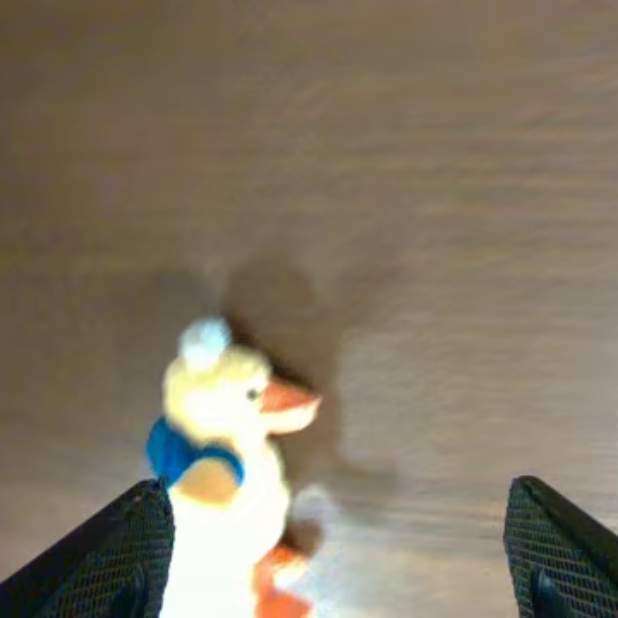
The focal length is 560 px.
> I need to center on the duck at (x=232, y=404). Shift left or right?
left
> Tell me the distance between the camera and the duck at (x=232, y=404). Give it in m. No need to be exact. Leave out the unit.
0.25
